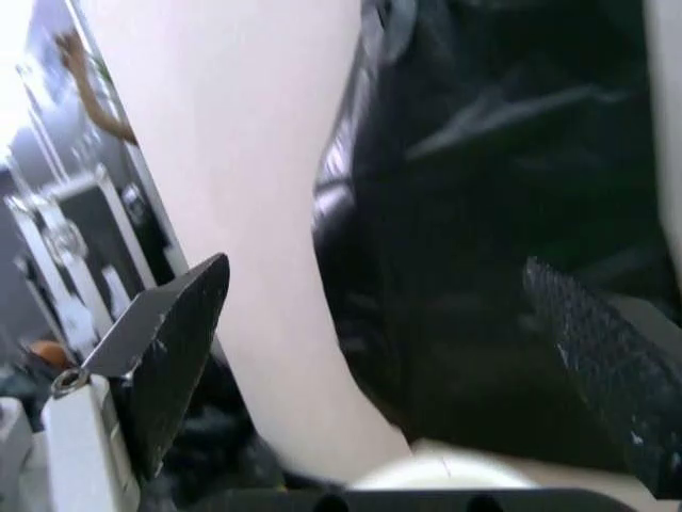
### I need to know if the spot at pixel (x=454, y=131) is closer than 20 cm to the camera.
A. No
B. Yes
A

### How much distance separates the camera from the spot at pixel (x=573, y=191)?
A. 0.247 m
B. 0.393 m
A

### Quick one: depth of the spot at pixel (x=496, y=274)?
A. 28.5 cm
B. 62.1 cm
A

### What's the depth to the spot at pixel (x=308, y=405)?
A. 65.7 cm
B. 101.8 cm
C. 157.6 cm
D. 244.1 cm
A

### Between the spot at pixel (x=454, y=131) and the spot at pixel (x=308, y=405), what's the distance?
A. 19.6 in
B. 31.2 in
A

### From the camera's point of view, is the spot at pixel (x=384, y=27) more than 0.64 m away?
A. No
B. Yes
A

